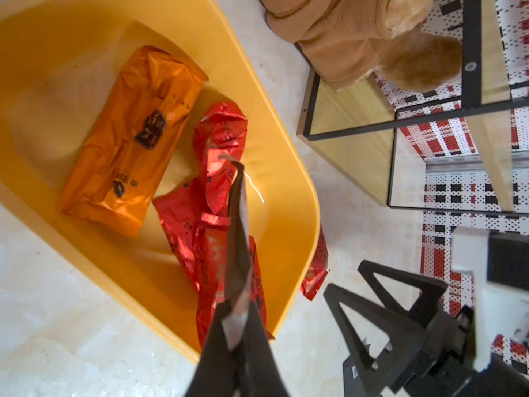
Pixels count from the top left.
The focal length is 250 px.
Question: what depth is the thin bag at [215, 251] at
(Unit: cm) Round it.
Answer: About 18 centimeters from the camera.

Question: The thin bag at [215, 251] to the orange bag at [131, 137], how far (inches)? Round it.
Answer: Close to 4 inches.

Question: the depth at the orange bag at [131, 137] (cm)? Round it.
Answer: 18 centimeters.

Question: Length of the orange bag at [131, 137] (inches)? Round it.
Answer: It comes to about 5 inches.

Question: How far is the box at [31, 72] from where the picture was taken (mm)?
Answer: That's 147 millimeters.

